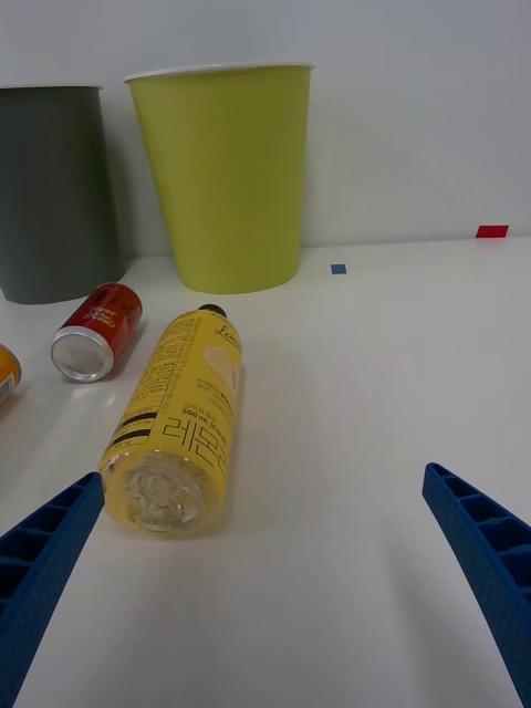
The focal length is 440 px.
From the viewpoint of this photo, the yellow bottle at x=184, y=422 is 21.5 centimeters away.
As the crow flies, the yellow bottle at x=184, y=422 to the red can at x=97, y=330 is 18.1 centimeters.
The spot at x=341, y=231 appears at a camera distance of 65.5 centimeters.
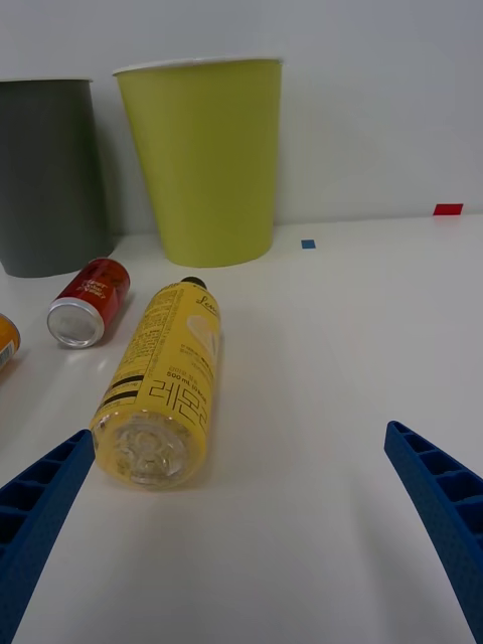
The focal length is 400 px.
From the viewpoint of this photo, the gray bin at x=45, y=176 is 47.6 centimeters away.
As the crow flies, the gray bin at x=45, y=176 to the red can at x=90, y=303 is 22.5 centimeters.
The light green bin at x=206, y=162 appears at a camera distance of 45.2 centimeters.
